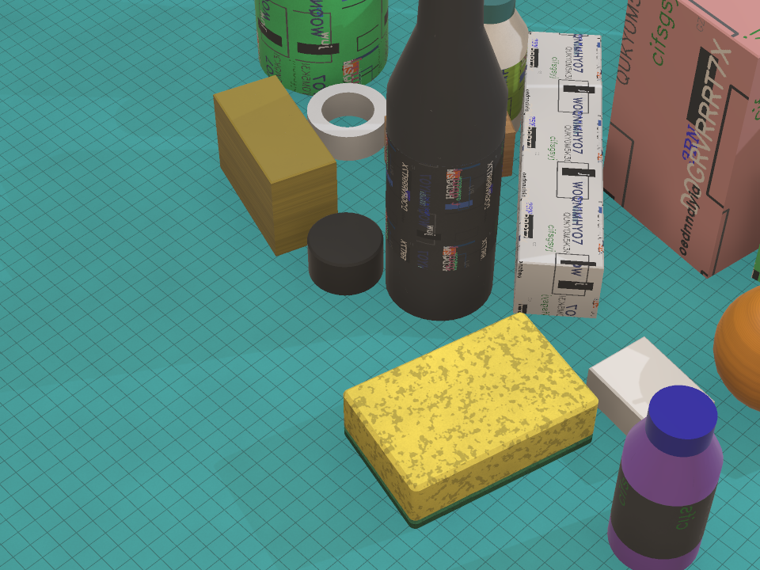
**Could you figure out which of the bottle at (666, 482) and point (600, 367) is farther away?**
That would be point (600, 367).

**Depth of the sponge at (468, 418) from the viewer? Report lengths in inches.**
About 29.7 in.

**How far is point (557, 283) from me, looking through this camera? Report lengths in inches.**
32.5 in, roughly.

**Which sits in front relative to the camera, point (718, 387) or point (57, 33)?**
Point (718, 387) is in front.

